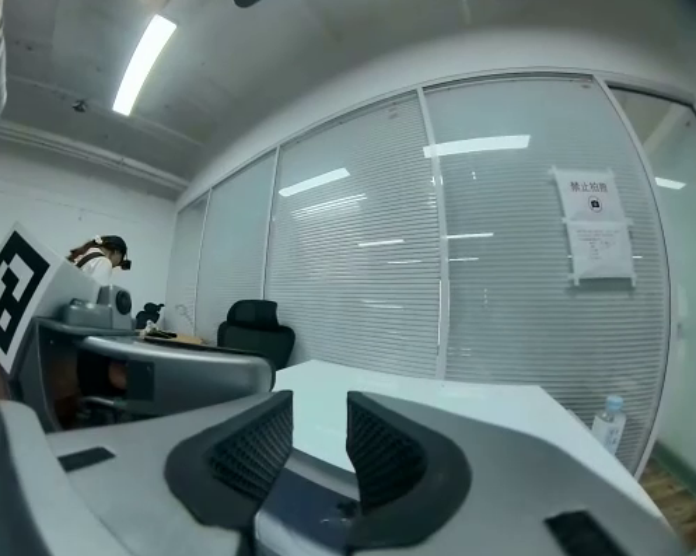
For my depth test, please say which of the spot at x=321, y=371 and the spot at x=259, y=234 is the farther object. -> The spot at x=259, y=234, by depth.
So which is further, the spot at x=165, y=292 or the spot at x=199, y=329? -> The spot at x=165, y=292, it's more distant.
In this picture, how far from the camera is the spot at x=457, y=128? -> Maybe 87 cm.
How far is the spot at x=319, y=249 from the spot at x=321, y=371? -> My estimate is 84 cm.
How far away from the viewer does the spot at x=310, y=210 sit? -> I'd say 121 cm.
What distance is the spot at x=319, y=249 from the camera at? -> That's 114 cm.
